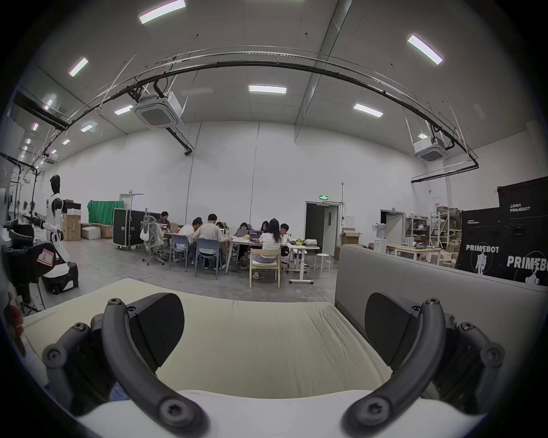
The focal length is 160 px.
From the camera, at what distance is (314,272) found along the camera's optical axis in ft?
13.06

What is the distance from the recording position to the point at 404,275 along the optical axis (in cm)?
52.5

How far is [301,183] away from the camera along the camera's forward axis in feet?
20.45

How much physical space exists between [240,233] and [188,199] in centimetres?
309.8

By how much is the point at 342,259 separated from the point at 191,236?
126.05 inches

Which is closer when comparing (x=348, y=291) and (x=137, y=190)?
(x=348, y=291)

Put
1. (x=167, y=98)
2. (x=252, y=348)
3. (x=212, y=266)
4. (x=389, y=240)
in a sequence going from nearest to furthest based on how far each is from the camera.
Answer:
(x=252, y=348) → (x=167, y=98) → (x=212, y=266) → (x=389, y=240)

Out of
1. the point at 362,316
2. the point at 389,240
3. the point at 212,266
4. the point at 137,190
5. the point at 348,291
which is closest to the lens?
the point at 362,316

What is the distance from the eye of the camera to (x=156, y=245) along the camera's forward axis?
3149 mm

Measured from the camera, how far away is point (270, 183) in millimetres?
6127

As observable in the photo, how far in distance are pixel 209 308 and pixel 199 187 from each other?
579.2 centimetres

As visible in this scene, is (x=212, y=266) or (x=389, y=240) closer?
(x=212, y=266)

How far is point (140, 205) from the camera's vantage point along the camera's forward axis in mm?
5616

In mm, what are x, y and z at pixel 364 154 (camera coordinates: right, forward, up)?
(4259, 6546, 3073)

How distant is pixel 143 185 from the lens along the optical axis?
5.64 m

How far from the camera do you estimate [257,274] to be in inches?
126.67

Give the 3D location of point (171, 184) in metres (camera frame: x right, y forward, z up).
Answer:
(-4.224, 5.788, 1.437)

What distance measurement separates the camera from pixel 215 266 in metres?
3.66

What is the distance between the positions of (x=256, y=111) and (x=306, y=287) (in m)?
6.31

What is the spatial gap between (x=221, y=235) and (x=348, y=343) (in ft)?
9.69

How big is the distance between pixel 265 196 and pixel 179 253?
12.045 ft

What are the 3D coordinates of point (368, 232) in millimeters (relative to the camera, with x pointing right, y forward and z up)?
(4199, 6406, -573)
